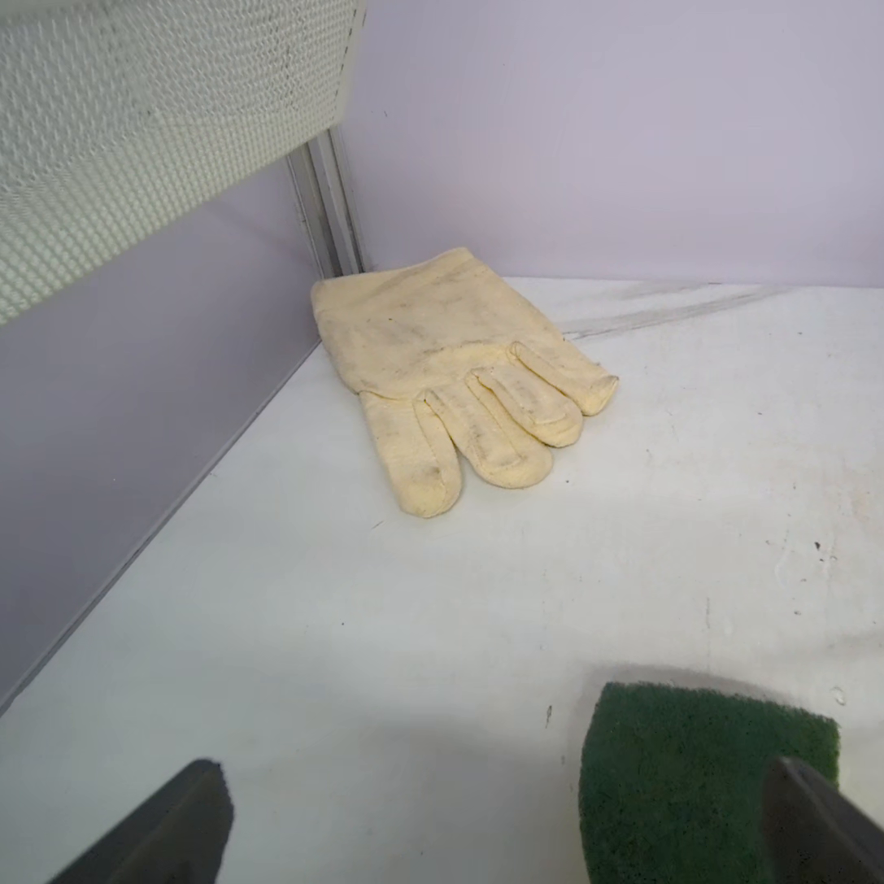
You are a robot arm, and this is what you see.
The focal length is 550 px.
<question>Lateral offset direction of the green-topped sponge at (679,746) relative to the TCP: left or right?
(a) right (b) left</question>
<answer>a</answer>
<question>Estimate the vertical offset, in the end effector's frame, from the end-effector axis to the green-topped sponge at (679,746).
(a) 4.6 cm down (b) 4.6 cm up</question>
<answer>a</answer>
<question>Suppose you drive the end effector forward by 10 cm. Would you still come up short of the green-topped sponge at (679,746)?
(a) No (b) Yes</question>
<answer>a</answer>
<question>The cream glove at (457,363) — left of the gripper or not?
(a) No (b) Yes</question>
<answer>b</answer>
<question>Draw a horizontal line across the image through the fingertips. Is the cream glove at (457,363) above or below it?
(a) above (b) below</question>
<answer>a</answer>
